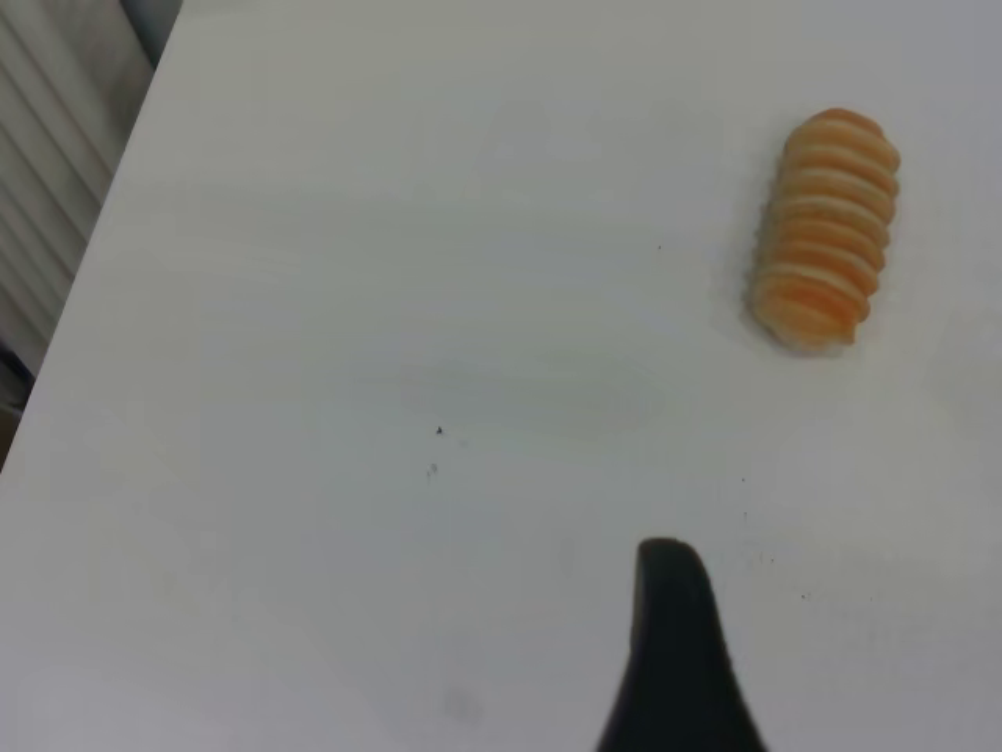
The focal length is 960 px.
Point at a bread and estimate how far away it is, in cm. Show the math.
Location: (825, 235)
Opposite edges: (765, 218), (886, 244)
Size in the image = sqrt((886 - 765)**2 + (244 - 218)**2) = 124 px
Real size ~ 6.3 cm
Distance from the camera = focal length * real size / size in the image = 960 * 6.3 / 124 = 48.8 cm
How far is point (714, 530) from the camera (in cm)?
46.8
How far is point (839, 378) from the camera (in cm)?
50.3
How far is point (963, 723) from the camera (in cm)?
43.0
